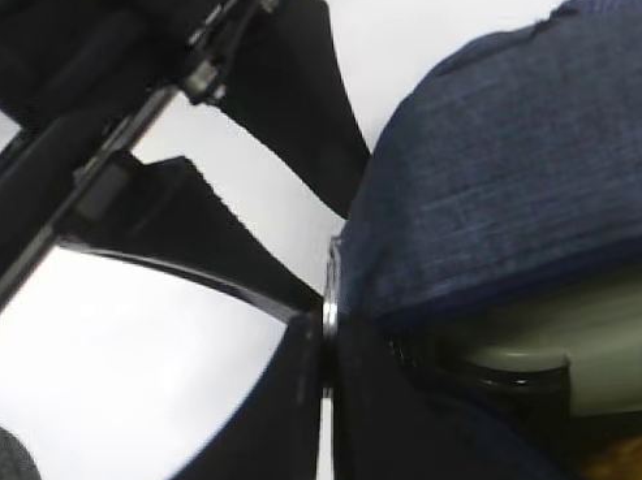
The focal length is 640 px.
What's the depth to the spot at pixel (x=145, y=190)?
From the lens, the spot at pixel (x=145, y=190) is about 0.149 m away.
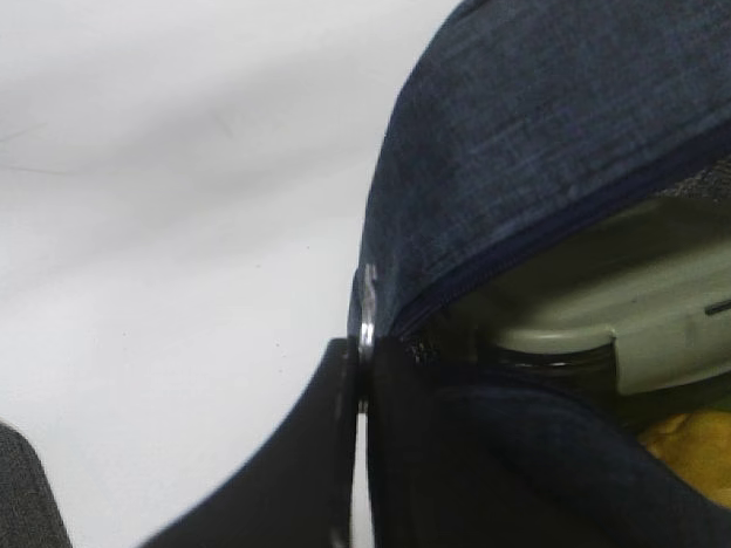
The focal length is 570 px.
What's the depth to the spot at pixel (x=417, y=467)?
From the lens, the spot at pixel (x=417, y=467) is about 0.074 m away.
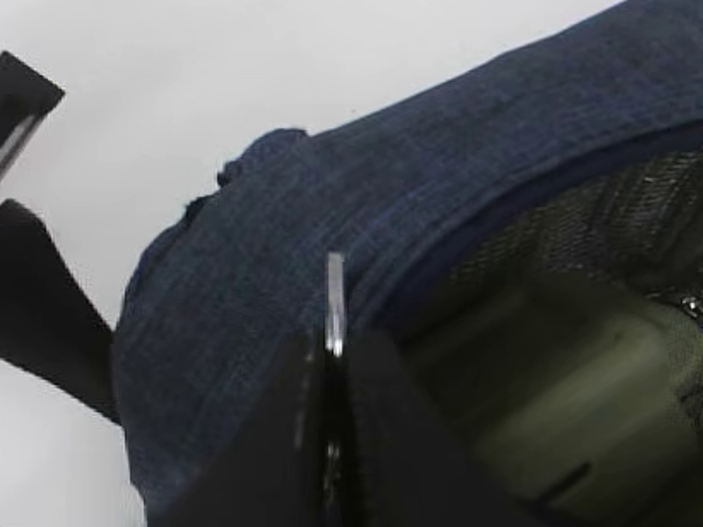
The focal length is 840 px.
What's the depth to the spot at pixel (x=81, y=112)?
From the lens, the spot at pixel (x=81, y=112) is about 0.460 m away.
